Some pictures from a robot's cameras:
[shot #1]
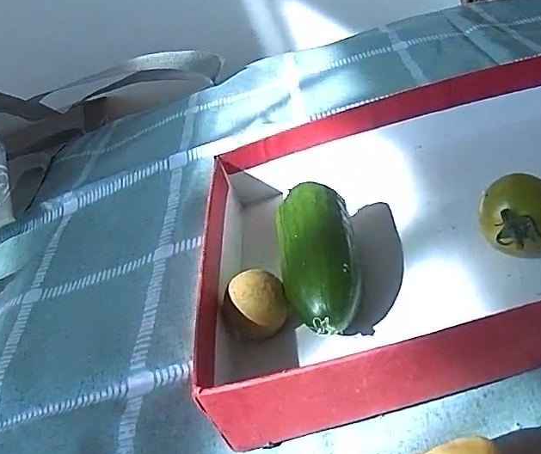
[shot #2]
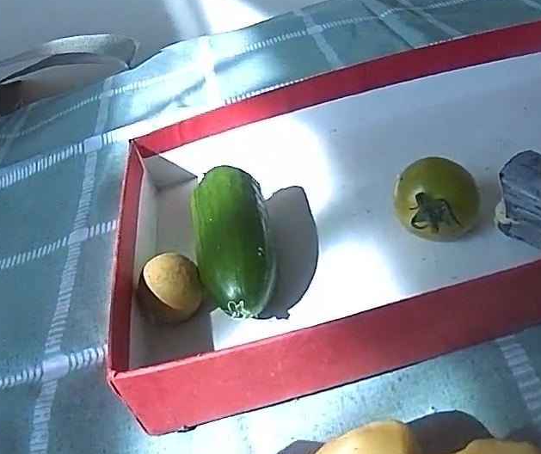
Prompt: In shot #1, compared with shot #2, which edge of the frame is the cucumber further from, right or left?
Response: Left

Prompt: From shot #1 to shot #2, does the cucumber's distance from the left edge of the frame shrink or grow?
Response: Shrink

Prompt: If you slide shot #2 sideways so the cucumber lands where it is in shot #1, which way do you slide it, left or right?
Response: Right

